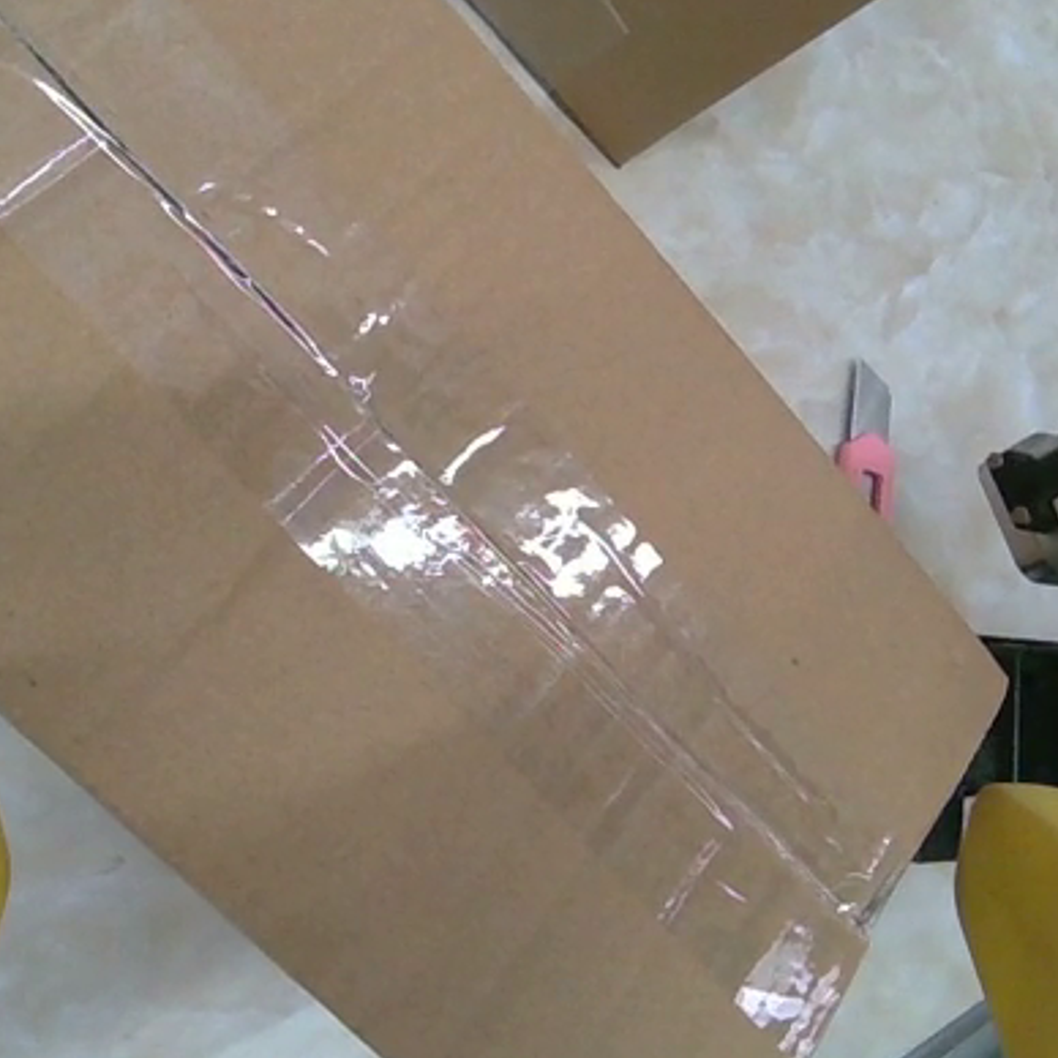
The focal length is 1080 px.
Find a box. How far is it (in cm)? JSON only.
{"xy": [113, 254], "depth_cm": 15.9}
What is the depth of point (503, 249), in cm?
18.8
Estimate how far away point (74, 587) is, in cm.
15.0
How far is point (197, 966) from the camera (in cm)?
30.2
